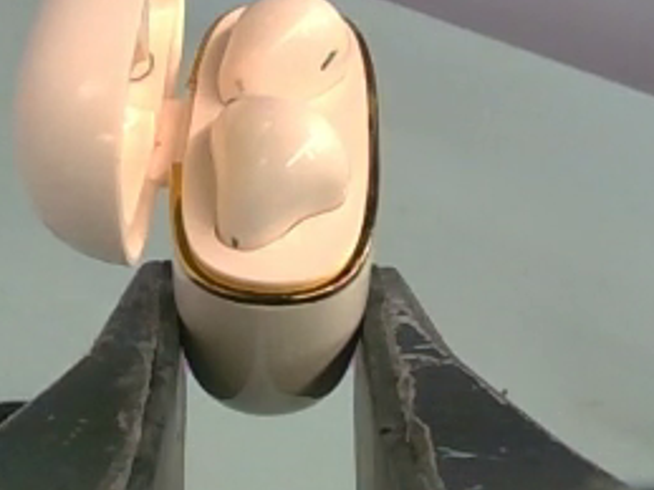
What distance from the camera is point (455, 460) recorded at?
0.084m

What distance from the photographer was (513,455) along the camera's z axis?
0.084 metres

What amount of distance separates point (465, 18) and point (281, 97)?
2.299ft

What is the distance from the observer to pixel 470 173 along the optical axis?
2.013ft

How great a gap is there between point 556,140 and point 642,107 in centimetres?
7.8

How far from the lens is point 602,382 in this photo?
1.653ft

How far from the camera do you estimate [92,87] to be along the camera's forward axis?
0.105 m

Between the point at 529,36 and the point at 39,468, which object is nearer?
the point at 39,468

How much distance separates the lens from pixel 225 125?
0.112m

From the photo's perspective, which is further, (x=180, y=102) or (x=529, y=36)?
(x=529, y=36)

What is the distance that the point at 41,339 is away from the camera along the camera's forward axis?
480 mm

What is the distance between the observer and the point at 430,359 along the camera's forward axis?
10.8 cm

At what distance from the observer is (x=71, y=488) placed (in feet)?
0.253

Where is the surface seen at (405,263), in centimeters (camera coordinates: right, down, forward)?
(3.9, 0.9, 54.9)

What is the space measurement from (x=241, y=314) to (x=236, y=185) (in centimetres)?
1.3

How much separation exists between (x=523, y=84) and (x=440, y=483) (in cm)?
63.8

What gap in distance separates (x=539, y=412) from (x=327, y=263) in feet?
1.284

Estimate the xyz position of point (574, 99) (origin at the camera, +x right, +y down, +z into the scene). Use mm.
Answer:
(156, -93, 687)

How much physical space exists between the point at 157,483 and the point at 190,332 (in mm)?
27

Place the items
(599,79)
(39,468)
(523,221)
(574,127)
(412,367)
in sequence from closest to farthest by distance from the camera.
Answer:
(39,468)
(412,367)
(523,221)
(574,127)
(599,79)

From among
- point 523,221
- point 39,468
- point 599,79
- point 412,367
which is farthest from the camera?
point 599,79

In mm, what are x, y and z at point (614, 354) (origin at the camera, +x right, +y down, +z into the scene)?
(135, 51, 518)

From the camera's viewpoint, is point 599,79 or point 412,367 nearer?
point 412,367
